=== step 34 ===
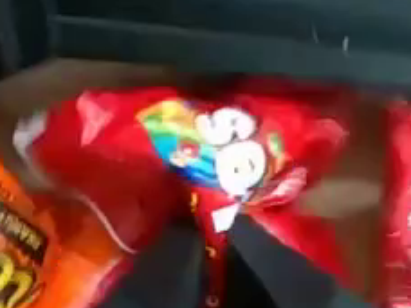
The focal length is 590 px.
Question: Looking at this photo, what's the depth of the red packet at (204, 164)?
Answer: 10.6 cm

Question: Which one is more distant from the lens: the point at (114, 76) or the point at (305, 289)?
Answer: the point at (114, 76)

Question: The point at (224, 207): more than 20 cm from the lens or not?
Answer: no

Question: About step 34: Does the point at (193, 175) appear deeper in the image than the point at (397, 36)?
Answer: no

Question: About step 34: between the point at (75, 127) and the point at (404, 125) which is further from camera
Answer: the point at (404, 125)

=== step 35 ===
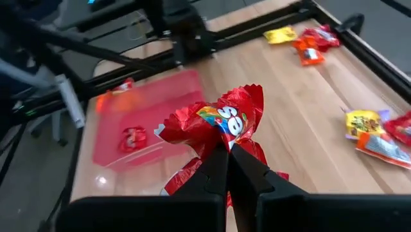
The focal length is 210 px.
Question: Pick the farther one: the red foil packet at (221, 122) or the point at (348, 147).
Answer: the point at (348, 147)

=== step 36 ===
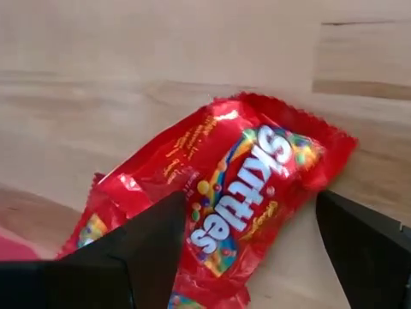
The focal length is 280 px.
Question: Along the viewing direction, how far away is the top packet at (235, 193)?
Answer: 10.2 cm

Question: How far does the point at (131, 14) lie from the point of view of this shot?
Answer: 13.9 cm

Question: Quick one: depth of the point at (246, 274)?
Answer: 11.1 cm

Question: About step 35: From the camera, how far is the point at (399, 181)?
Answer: 32.8 cm

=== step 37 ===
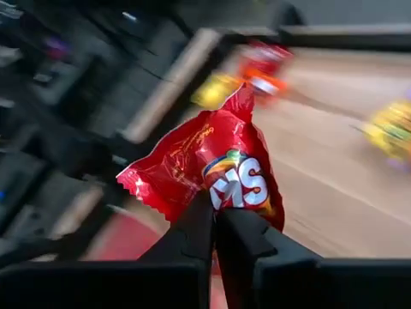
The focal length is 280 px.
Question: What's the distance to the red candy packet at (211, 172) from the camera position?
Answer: 10.4 cm

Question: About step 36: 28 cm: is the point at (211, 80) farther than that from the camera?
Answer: no

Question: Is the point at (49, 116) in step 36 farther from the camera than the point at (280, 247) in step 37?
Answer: yes

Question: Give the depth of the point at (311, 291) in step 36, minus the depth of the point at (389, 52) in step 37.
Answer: -24.1 cm

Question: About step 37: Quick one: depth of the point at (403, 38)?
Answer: 34.4 cm

